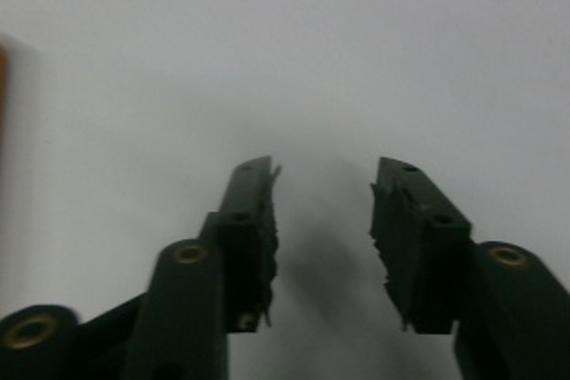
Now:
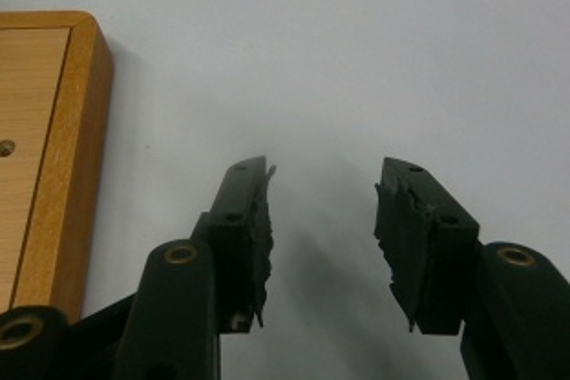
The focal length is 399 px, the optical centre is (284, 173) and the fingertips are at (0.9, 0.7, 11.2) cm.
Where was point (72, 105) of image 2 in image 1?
out of view
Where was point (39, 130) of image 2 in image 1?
out of view
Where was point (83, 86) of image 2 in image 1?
out of view
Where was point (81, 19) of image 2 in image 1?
out of view
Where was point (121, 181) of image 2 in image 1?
[19, 181]
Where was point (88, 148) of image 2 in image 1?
out of view
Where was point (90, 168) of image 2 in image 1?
out of view
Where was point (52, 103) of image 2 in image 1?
out of view
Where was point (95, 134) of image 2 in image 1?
out of view
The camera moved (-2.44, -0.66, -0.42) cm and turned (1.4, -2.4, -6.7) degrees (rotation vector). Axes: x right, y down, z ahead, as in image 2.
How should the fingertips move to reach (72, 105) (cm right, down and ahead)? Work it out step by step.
Match in image 1: out of view, so can't triangulate
Estimated depth ≈ 12.4 cm
Right of the camera = (x - centre x) · depth / focal length = (72 - 284) · 12.4 / 399 = -6.6 cm
Down from the camera = (y - centre y) · depth / focal length = (105 - 173) · 12.4 / 399 = -2.1 cm
From the fingertips = (right, down, depth) - fingertips = (-6.6, -2.1, 12.4) - (0.9, 0.7, 11.2) = (-7.5, -2.8, 1.2) cm
Would the fingertips close on that exact spot? no
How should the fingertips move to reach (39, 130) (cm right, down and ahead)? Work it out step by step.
Match in image 1: out of view, so can't triangulate
Estimated depth ≈ 11.9 cm
Right of the camera = (x - centre x) · depth / focal length = (39 - 284) · 11.9 / 399 = -7.3 cm
Down from the camera = (y - centre y) · depth / focal length = (130 - 173) · 11.9 / 399 = -1.3 cm
From the fingertips = (right, down, depth) - fingertips = (-7.3, -1.3, 11.9) - (0.9, 0.7, 11.2) = (-8.2, -2.0, 0.7) cm
Would the fingertips close on that exact spot? no
